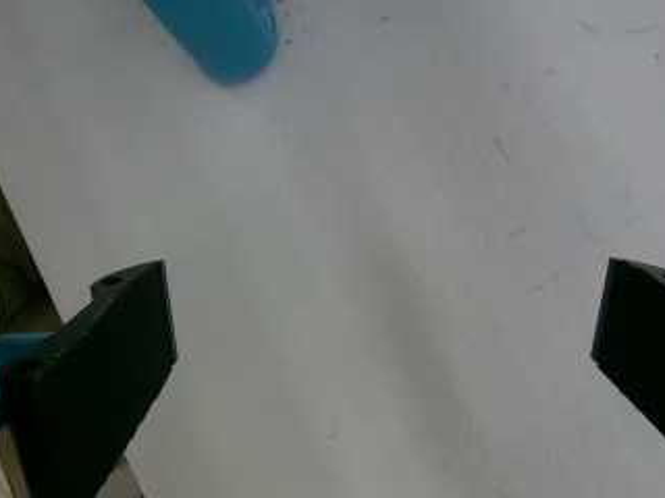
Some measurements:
the surface at (229, 264) ↔ the surface at (111, 92) distance: 0.117 m
the surface at (229, 264)-the blue bottle at (221, 36) closer to camera: The blue bottle at (221, 36)
depth to the surface at (410, 233): 0.219 m
straight-line distance the surface at (653, 30) to the blue bottle at (221, 36): 0.202 m
estimated depth of the surface at (653, 30): 0.213 m
